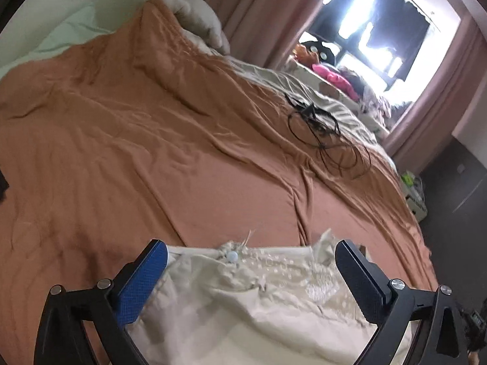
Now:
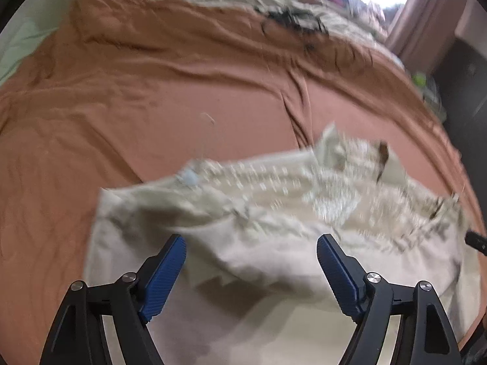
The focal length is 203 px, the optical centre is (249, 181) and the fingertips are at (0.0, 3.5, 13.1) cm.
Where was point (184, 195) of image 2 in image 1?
[228, 268]
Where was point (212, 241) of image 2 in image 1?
[243, 303]
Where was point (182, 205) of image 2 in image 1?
[226, 274]
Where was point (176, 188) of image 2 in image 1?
[222, 261]
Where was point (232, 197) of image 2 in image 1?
[257, 275]
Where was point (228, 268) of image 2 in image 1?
[253, 322]
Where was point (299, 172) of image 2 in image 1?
[300, 264]
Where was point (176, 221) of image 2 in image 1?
[220, 285]
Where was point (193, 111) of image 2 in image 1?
[226, 192]
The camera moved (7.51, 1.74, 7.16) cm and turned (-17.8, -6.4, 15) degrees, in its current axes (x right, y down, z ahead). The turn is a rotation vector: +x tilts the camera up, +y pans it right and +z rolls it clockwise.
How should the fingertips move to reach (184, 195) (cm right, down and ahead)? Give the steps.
Same point in image 1: (228, 268)
Lens distortion: small
Corrected for the turn = (228, 268) rotated by (17.8, 6.4, -15) degrees = (265, 200)
Disparity in x = 265 - 184 = 81 px
Pixels from centre = 265 - 249 = 16 px
Depth = (focal length * move right - pixels from centre * move ahead) / disparity = (203 * 7.51 - 16 * 7.16) / 81 = (1524.53 - 114.56) / 81 = 1409.97 / 81 = 17.4 cm
Right of the camera ~ -5.7 cm
Down from the camera ~ 1.3 cm
Offset = (right, down, depth) - fingertips = (-5.7, 1.3, 17.4) - (0.0, 3.5, 13.1) = (-5.7, -2.2, 4.3) cm
Between the fingers? no
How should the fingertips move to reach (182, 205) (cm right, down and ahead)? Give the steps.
Same point in image 1: (226, 274)
Lens distortion: small
Corrected for the turn = (226, 274) rotated by (17.8, 6.4, -15) degrees = (265, 205)
Disparity in x = 265 - 182 = 83 px
Pixels from centre = 265 - 249 = 16 px
Depth = (focal length * move right - pixels from centre * move ahead) / disparity = (203 * 7.51 - 16 * 7.16) / 83 = (1524.53 - 114.56) / 83 = 1409.97 / 83 = 17.0 cm
Right of the camera ~ -5.8 cm
Down from the camera ~ 2.1 cm
Offset = (right, down, depth) - fingertips = (-5.8, 2.1, 17.0) - (0.0, 3.5, 13.1) = (-5.8, -1.4, 3.9) cm
Between the fingers? no
